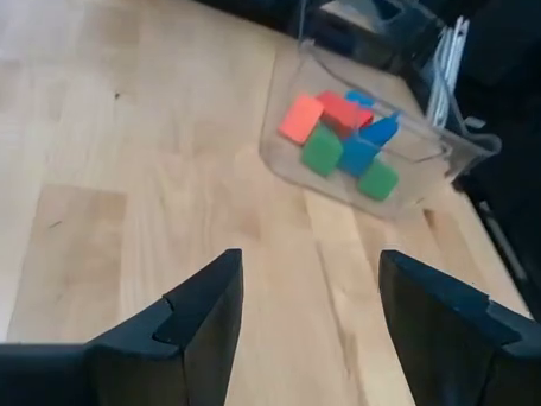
1. Compute the depth of the spot at pixel (142,246) in camera coordinates. (in millimeters) Answer in a sentence.
In camera coordinates, the spot at pixel (142,246) has a depth of 233 mm.
2. how far away is the spot at pixel (379,249) from the camera in this shot
(in millimeters) Answer in a sentence.
The spot at pixel (379,249) appears at a camera distance of 325 mm.
3. How far off is the spot at pixel (347,167) from whoever took this picture? (in millimeters) Answer in a sentence.
The distance from the camera to the spot at pixel (347,167) is 341 mm.
4. Give me the range from the camera to the spot at pixel (159,139). (in millimeters) Answer in a sentence.
The spot at pixel (159,139) lies at roughly 291 mm from the camera.
